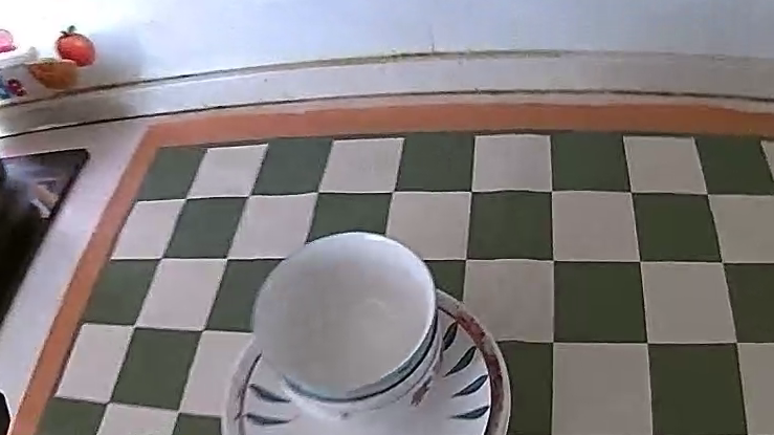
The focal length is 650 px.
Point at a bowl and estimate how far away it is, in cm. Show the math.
Pixel: (345, 316)
Endpoints: (262, 356), (435, 289)
Apparent size = sqrt((435 - 262)**2 + (356 - 289)**2) = 186 px
Real size ~ 11.3 cm
Distance = focal length * real size / apparent size = 650 * 11.3 / 186 = 39.5 cm
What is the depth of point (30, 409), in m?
0.526
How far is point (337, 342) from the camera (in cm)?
39.5
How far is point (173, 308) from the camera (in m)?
0.568
